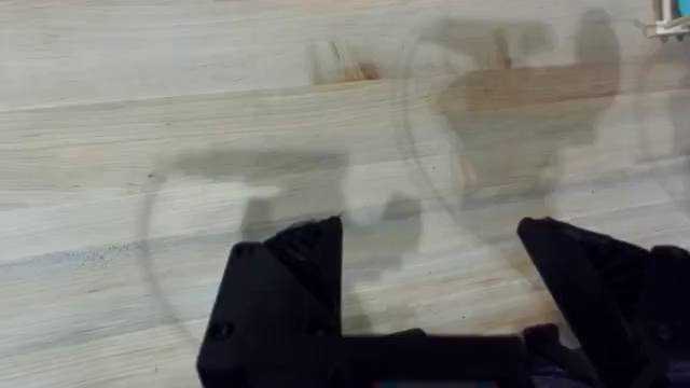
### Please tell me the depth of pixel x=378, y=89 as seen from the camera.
436mm

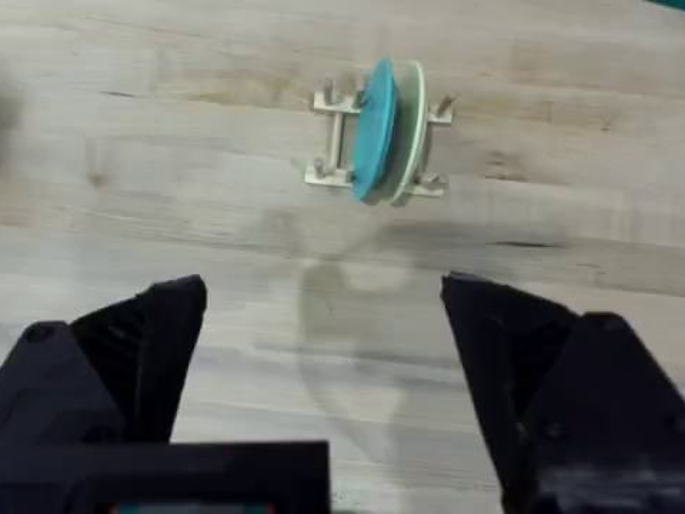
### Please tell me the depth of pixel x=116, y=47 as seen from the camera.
486mm

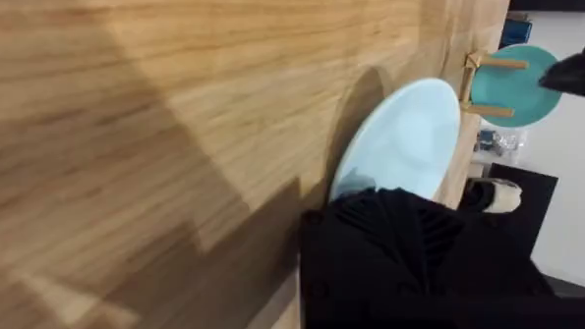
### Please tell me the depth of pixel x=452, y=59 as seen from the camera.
403mm

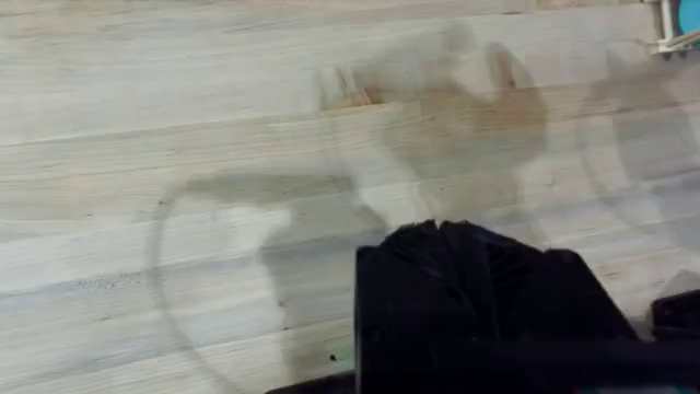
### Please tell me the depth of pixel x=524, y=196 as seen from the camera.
480mm

